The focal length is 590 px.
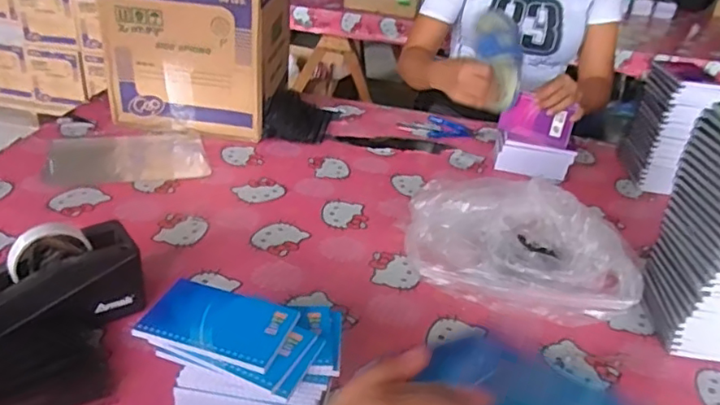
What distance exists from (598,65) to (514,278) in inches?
31.19

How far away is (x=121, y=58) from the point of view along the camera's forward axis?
111.1 cm

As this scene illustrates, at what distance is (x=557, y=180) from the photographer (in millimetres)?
1143

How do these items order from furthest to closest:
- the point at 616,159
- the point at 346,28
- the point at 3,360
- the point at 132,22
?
the point at 346,28
the point at 616,159
the point at 132,22
the point at 3,360

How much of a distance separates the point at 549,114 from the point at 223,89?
2.044 ft

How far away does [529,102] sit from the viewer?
114.7 centimetres

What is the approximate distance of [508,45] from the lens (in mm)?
1095

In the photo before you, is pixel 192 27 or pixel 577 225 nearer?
pixel 577 225

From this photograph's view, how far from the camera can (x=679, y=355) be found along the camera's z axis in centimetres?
74.1

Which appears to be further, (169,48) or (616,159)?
(616,159)

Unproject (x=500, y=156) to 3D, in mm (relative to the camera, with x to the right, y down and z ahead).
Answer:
(276, -90, 1158)

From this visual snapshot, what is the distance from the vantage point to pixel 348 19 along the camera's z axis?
232.0 cm

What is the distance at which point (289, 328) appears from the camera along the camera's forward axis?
1.817ft

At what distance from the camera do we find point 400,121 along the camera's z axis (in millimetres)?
1326

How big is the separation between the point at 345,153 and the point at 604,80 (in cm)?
65.9

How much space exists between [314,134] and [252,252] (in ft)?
1.385

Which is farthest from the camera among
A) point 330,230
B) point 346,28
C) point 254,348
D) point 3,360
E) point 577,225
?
point 346,28

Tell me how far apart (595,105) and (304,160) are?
73.8cm

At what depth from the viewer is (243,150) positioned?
1.126m

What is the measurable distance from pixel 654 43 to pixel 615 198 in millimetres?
1512

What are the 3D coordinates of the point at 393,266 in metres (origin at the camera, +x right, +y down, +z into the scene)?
(0.048, 0.091, 0.846)

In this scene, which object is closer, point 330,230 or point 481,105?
point 330,230

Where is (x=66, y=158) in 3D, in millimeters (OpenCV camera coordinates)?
(-498, -75, 1003)
